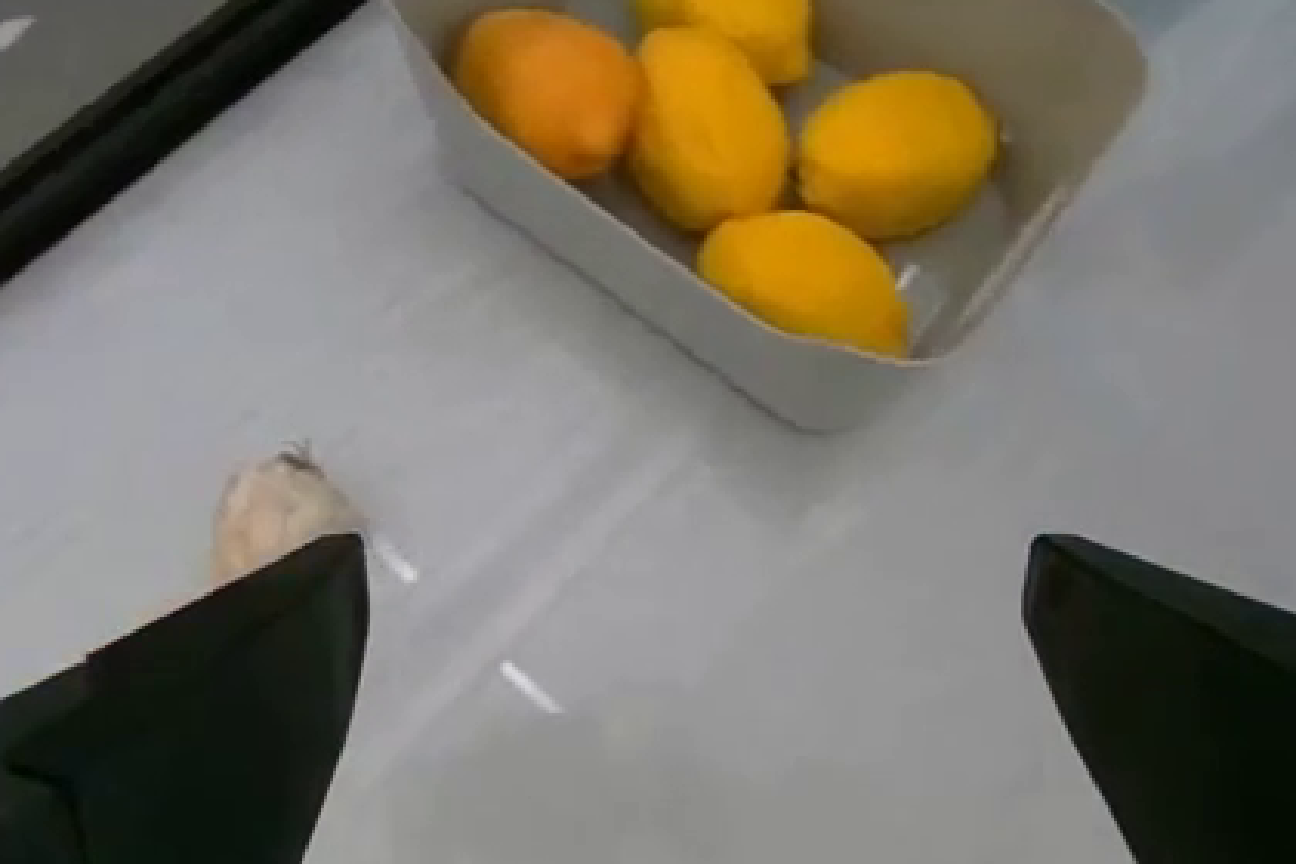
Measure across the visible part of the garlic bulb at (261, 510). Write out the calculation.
Actual size ~ 3.7 cm
Edges: (210, 531), (337, 482)
Apparent size = sqrt((337 - 210)**2 + (531 - 482)**2) = 136 px
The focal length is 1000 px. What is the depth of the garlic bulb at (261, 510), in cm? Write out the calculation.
Distance from the camera = focal length * actual size / apparent size = 1000 * 3.7 / 136 = 27.2 cm
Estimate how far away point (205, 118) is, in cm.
35.3
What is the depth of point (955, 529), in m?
0.323
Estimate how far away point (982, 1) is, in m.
0.310
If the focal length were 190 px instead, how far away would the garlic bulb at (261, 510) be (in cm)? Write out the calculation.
Distance from the camera = focal length * actual size / apparent size = 190 * 3.7 / 136 = 5.2 cm
